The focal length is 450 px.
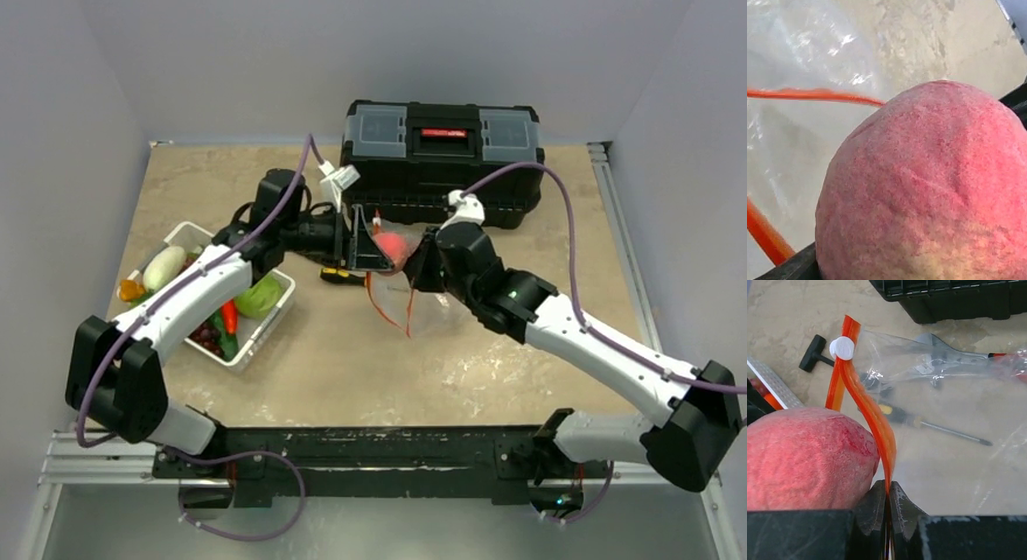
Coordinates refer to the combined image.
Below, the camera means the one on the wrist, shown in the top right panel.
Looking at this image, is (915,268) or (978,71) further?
(978,71)

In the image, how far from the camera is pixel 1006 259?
0.097 metres

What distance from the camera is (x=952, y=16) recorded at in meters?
0.574

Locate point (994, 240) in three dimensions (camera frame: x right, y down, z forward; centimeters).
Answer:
(2.4, 2.3, 9.7)

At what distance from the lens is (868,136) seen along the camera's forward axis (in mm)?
112

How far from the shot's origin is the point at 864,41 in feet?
1.521

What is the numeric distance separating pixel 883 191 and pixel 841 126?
1.062 feet

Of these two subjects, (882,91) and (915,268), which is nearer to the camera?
(915,268)

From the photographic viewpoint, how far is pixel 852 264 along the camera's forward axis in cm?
10.3

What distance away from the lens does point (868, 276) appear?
0.101m

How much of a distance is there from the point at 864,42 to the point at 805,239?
204 mm

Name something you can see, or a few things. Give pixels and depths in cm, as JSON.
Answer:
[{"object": "pink-red toy peach", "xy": [938, 210], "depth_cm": 9.8}]

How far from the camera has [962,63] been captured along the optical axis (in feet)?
1.876

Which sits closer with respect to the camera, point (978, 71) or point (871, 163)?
point (871, 163)

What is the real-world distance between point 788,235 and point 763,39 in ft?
0.524

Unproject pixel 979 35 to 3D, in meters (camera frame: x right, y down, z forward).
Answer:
(0.128, -0.143, 0.609)

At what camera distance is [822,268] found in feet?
0.368

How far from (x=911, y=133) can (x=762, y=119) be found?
0.937 ft
